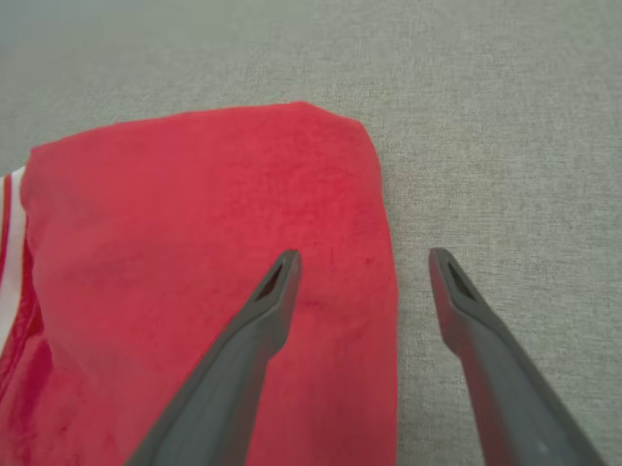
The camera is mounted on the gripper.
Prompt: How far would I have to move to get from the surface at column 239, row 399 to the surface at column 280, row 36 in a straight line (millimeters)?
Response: 265

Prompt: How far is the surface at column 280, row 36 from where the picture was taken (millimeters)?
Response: 252

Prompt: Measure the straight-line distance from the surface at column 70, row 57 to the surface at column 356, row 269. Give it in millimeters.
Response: 373

